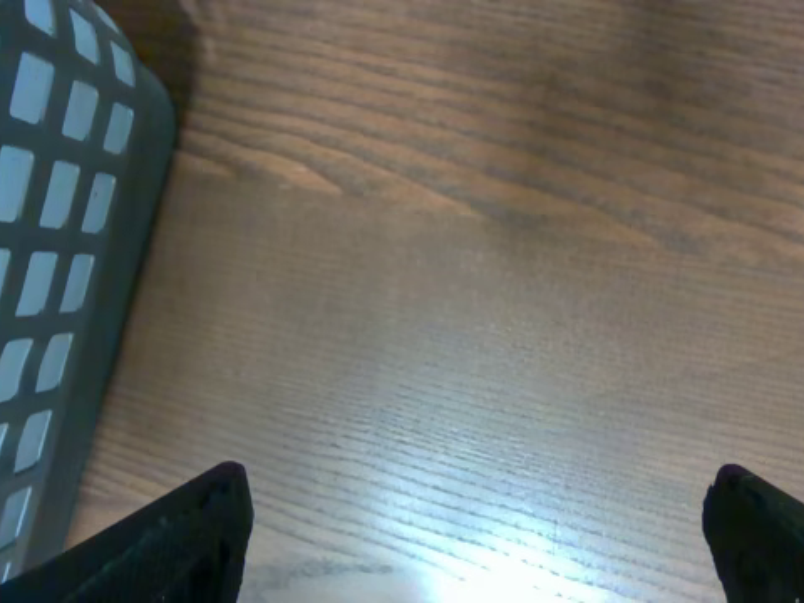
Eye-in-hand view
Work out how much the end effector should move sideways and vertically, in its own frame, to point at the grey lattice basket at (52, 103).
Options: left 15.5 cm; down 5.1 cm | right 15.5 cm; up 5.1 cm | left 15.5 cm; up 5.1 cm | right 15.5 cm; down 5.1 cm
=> left 15.5 cm; up 5.1 cm
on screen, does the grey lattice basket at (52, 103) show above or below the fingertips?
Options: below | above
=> above
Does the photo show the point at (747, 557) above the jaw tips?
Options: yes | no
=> no
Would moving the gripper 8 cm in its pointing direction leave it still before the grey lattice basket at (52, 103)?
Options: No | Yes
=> Yes
